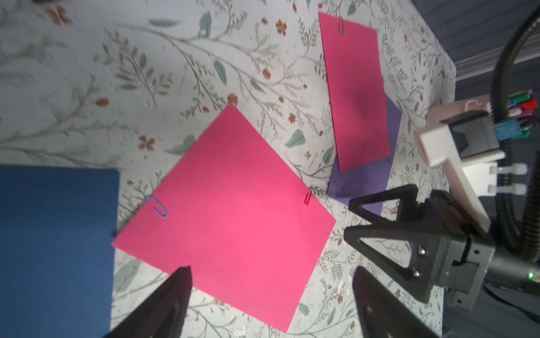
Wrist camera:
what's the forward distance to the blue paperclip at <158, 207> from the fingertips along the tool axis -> About 67 mm, forward only.
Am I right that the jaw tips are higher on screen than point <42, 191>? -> No.
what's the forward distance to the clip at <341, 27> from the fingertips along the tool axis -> About 281 mm, forward only.
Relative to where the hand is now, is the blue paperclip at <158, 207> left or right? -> left
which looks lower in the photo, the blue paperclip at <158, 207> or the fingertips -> In the photo, the fingertips appear lower than the blue paperclip at <158, 207>.
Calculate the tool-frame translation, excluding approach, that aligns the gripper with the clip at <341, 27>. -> Go 107 mm right and 137 mm up.
